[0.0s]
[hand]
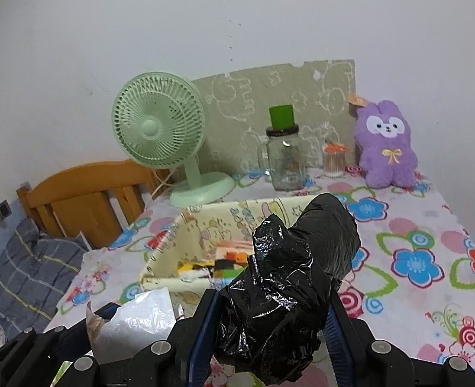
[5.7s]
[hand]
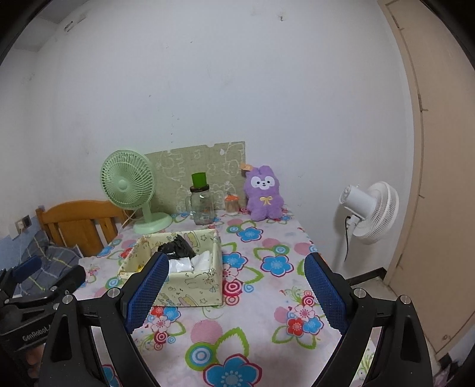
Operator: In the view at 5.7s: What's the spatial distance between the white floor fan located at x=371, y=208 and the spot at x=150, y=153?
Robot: 38.7 inches.
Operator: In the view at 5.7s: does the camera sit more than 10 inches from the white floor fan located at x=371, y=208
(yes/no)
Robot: Yes.
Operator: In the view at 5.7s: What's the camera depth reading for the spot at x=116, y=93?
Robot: 23.6 inches.
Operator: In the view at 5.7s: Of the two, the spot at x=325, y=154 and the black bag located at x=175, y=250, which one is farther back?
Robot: The spot at x=325, y=154.
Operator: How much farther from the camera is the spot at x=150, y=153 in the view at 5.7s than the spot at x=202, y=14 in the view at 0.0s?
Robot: 4.9 inches.
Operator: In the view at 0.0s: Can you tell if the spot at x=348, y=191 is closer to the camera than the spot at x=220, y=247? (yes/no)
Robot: No.
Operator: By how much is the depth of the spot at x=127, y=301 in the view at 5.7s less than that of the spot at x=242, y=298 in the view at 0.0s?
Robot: 1.4 inches.
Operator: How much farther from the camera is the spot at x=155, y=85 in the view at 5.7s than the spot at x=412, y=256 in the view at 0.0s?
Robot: 11.4 inches.
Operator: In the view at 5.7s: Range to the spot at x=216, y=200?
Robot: 31.7 inches.
